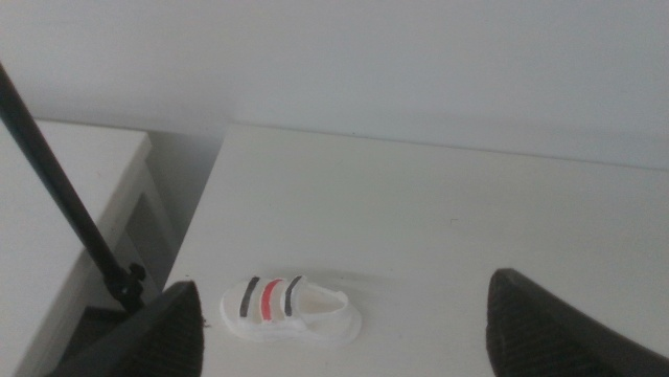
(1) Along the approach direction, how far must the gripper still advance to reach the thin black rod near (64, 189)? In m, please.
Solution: The thin black rod near (64, 189) is 0.273m ahead.
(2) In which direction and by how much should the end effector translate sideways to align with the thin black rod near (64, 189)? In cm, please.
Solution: 23.0cm to the left, more or less.
